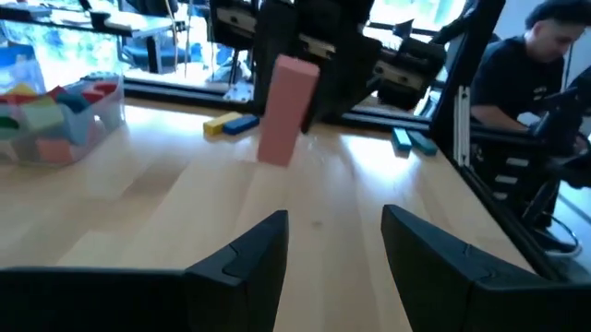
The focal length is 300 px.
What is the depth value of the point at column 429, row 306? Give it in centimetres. Looks like 7 centimetres.
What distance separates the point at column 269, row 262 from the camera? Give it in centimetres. Roughly 7 centimetres.
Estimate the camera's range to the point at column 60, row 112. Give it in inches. The depth is 14 inches.
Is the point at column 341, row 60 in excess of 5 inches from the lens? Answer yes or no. yes
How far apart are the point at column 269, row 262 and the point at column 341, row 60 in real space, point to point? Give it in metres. About 0.17 metres apart.
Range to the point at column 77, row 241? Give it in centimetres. 28 centimetres from the camera.
